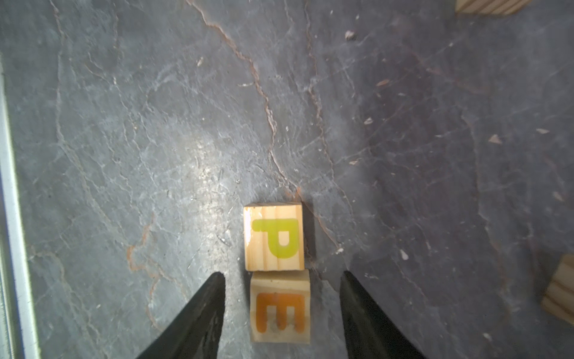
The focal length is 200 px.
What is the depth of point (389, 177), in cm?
11.2
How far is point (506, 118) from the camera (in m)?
0.109
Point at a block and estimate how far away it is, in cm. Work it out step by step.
Position in the image: (272, 221)
Endpoints: (244, 237), (303, 236)
Apparent span = √((303 − 244)² + (237 − 236)²) = 59 px
Real span ≈ 2.9 cm
Depth = focal length × real span ÷ apparent span = 200 × 2.9 ÷ 59 = 9.8 cm
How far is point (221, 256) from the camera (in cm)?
11.6
